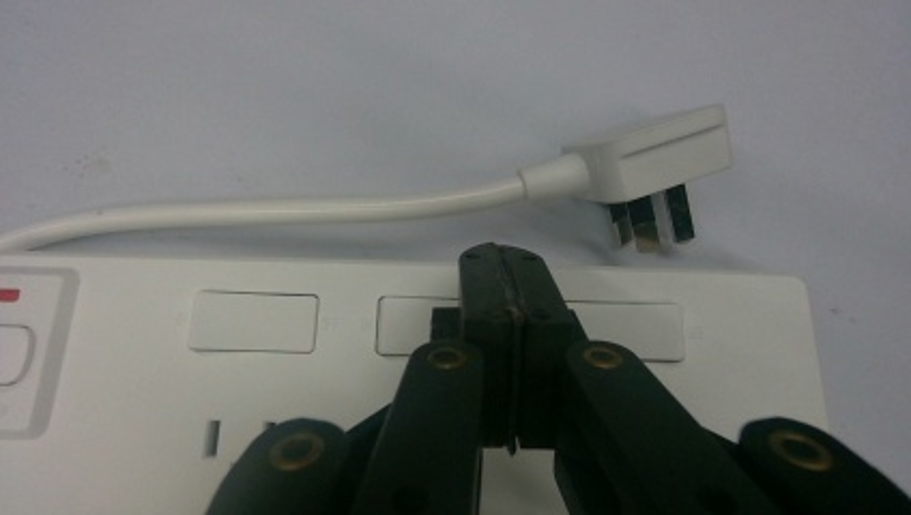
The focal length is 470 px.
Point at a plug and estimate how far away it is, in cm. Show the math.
Position in the image: (656, 155)
Opposite edges: (598, 201), (730, 162)
Apparent size = √((730 - 598)² + (201 - 162)²) = 138 px
True size ≈ 3.4 cm
Depth = focal length × true size / apparent size = 470 × 3.4 / 138 = 11.6 cm
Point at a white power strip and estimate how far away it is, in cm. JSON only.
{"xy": [213, 348], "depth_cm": 10.9}
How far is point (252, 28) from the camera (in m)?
0.158
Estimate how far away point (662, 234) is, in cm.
14.3
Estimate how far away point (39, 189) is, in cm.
14.4
